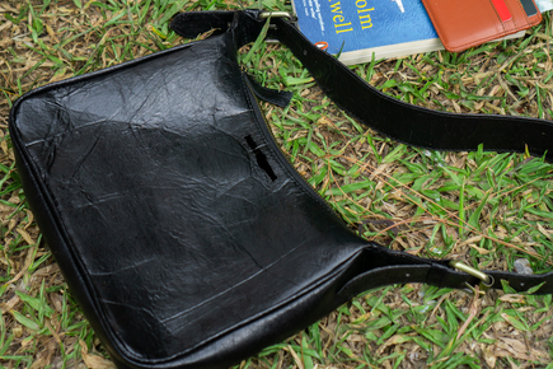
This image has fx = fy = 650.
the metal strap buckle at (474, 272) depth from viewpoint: 50.9 cm
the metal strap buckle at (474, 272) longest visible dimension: 3.8 cm
